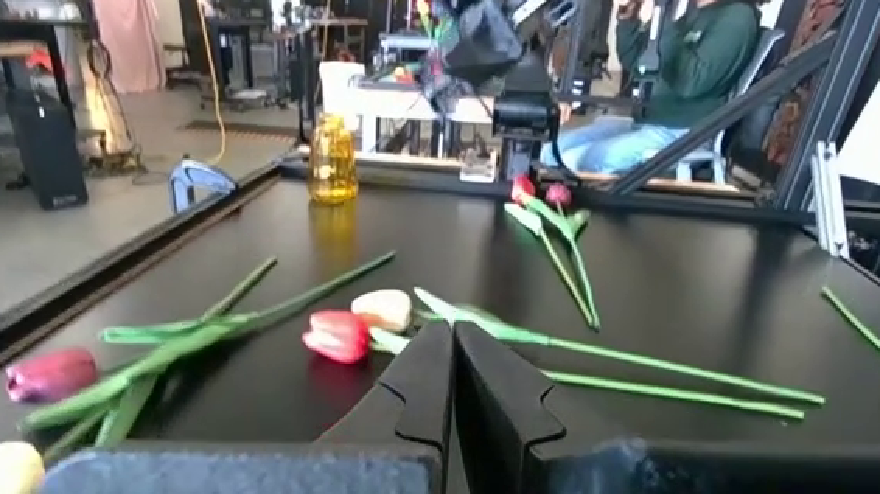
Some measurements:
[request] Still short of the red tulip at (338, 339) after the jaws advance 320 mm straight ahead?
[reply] No.
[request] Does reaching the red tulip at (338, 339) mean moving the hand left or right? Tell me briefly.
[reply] The answer is left.
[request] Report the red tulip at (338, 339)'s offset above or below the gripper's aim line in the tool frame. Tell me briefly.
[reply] It's 120 mm down in the gripper's frame.
